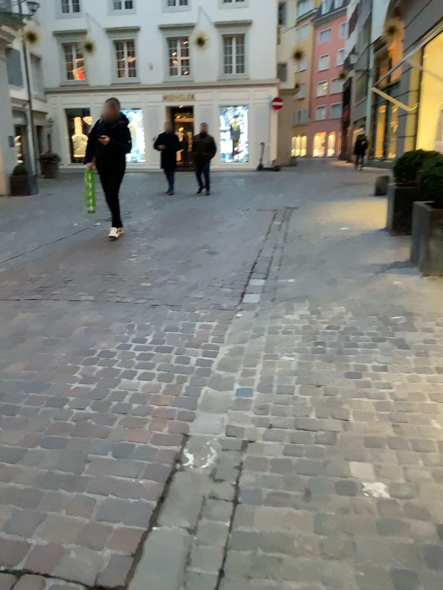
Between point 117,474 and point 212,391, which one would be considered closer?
point 117,474

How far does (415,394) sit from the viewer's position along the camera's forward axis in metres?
2.45

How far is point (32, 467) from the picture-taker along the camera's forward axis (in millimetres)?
1942

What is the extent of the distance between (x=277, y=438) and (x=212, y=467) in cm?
34

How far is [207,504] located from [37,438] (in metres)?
0.84

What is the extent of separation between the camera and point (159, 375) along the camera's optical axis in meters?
2.72

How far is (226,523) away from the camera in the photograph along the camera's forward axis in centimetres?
169

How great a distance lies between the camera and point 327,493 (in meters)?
1.81

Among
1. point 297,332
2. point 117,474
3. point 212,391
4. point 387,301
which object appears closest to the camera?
point 117,474

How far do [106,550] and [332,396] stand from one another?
1339mm

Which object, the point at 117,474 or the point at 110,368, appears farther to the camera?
the point at 110,368

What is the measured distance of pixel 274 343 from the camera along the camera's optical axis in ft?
10.4

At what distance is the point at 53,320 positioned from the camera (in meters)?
3.51

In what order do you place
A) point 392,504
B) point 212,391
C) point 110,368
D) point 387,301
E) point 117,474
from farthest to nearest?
1. point 387,301
2. point 110,368
3. point 212,391
4. point 117,474
5. point 392,504

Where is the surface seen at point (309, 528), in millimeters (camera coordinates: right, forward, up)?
(298, 1649, -806)

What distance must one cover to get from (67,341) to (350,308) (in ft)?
6.79

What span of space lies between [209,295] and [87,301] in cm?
100

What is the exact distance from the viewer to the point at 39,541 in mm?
1588

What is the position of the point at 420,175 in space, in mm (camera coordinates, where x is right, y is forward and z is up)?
(1884, 4629, 1072)

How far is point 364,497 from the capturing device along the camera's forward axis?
5.83 ft

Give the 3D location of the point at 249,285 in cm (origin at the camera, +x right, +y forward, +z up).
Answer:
(26, 441, 2)

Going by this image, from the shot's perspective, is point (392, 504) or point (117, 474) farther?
point (117, 474)

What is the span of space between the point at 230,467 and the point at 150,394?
0.70 meters
